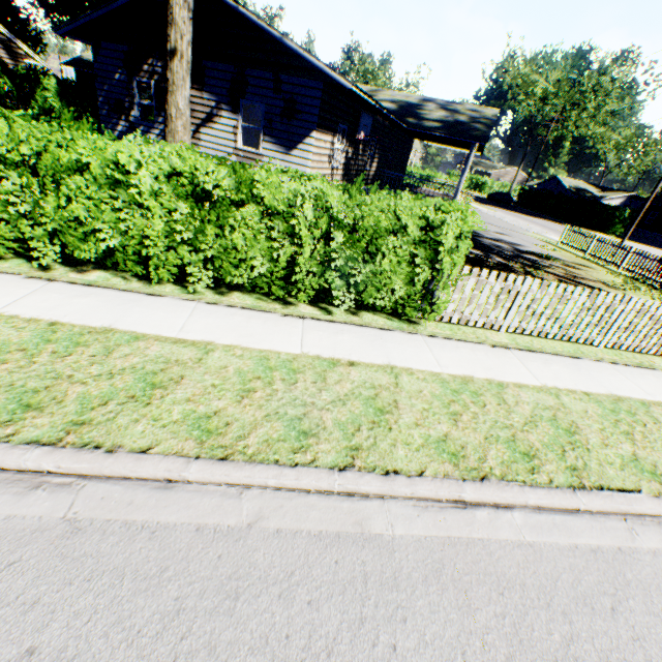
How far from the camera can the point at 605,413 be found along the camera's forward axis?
5.10m

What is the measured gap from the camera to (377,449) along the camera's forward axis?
3.57 meters

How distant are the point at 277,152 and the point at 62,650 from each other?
1337 cm

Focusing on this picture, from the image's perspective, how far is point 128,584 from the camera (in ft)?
7.38

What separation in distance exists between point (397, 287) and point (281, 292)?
214cm

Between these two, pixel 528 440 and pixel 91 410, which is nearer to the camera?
pixel 91 410

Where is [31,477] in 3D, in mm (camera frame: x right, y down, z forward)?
(-2472, 1208, 2732)

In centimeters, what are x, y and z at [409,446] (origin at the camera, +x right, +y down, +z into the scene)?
(87, 129, 370)

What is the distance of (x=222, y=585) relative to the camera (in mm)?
2350

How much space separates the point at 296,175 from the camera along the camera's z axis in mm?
6195

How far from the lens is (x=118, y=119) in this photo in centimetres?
1416

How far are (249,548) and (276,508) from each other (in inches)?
15.2

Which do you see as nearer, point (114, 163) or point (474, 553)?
point (474, 553)

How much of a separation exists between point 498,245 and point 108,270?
56.4ft

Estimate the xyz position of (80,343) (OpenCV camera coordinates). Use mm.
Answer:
(-3093, 159, 4082)

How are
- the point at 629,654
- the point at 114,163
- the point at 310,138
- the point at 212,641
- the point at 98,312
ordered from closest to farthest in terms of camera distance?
the point at 212,641
the point at 629,654
the point at 98,312
the point at 114,163
the point at 310,138

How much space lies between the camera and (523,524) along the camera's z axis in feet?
10.7

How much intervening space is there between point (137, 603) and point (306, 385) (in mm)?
2541

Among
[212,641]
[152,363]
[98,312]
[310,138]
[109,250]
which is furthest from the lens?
[310,138]

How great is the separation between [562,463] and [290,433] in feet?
10.7

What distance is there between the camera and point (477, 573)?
2.77 metres

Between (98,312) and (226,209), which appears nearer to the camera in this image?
(98,312)

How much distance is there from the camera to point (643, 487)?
3.87 meters
